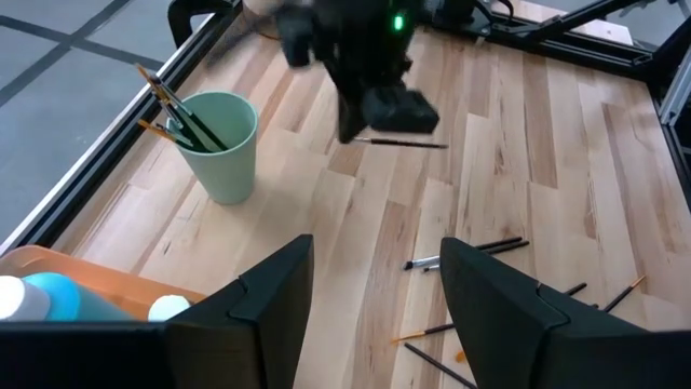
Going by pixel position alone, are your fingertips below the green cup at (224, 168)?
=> yes
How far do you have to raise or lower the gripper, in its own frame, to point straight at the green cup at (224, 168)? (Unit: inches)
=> down by 1.2 in
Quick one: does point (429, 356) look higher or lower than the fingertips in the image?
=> lower
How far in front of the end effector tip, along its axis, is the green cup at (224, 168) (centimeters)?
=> approximately 22.5 cm
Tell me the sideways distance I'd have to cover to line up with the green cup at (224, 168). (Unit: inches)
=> left by 5.1 in
